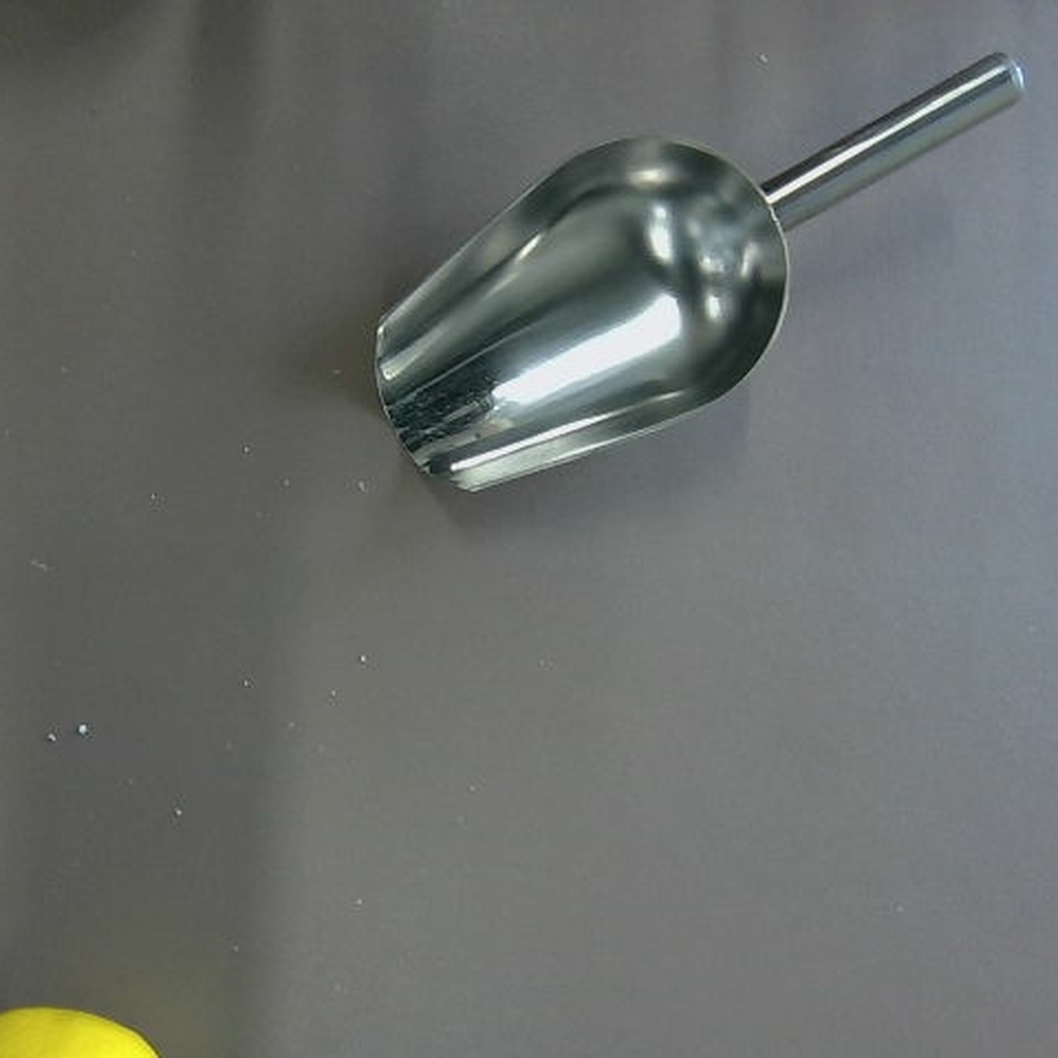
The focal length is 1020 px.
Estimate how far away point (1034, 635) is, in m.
0.39
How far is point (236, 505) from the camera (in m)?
0.37
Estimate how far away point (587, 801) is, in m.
0.37
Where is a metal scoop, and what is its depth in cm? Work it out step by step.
Pixel: (585, 307)
Edge pixels: (625, 140), (773, 341)
Size in the image = sqrt((773 - 625)^2 + (341 - 140)^2) = 250 px
True size ≈ 8.5 cm
Distance = focal length * true size / size in the image = 1020 * 8.5 / 250 = 34.7 cm
